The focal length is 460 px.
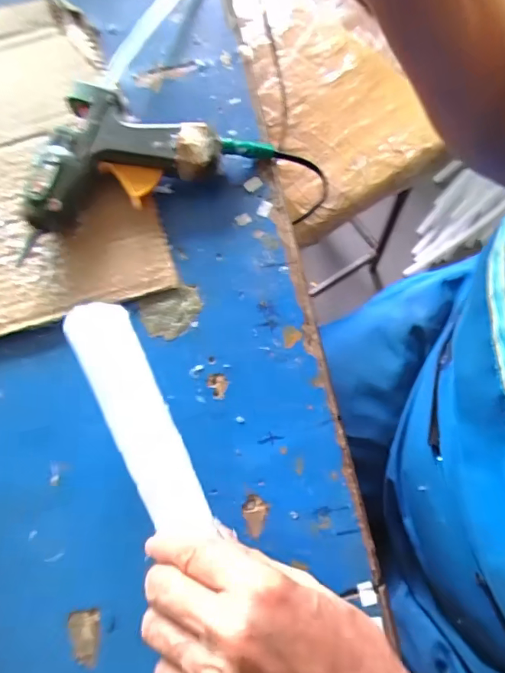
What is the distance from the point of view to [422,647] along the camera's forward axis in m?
0.318

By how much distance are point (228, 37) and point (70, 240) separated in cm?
21.1

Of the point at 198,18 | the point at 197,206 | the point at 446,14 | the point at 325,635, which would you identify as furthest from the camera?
the point at 198,18

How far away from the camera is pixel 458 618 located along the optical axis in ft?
0.992

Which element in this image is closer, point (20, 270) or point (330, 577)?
point (330, 577)

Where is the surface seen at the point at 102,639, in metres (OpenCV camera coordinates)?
(-0.089, 0.179, 0.264)

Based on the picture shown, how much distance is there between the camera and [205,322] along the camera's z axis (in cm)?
31.2

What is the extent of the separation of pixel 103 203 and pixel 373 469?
0.919ft

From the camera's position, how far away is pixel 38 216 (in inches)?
12.15

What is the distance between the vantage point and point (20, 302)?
317mm

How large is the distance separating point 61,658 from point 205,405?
16.8 centimetres

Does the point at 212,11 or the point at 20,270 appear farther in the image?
the point at 212,11

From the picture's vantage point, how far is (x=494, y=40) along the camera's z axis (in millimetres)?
261

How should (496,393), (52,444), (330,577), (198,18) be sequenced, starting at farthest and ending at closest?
(198,18) → (52,444) → (330,577) → (496,393)

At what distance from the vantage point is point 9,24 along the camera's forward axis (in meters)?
0.383

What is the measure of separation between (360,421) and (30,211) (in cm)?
27.6

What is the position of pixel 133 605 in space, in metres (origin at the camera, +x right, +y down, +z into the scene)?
(-0.072, 0.162, 0.270)

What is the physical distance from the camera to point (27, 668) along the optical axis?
25.9cm

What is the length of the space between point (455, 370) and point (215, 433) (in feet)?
0.485

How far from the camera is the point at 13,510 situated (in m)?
0.287

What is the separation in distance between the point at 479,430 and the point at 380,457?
135 millimetres

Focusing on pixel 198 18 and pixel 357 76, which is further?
pixel 357 76

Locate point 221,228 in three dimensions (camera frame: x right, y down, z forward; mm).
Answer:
(-22, -77, 333)
